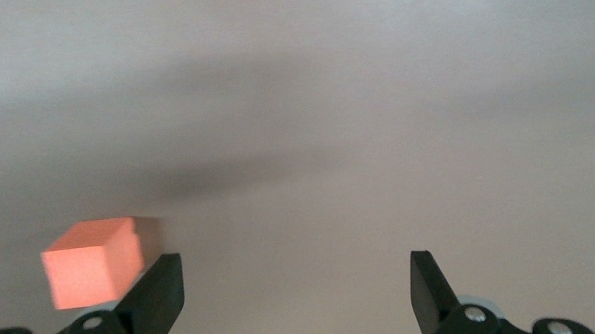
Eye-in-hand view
**Question:** Tell me the sideways distance I'd have to cover to line up with the orange block @ 92,264. No need to be exact. Don't use digits.
**Answer:** left: twenty centimetres

**Question:** Distance from the jaw tips to the orange block @ 92,264 along the approach axis? No need to be exact. Don't use digits.
**Answer:** eighteen centimetres

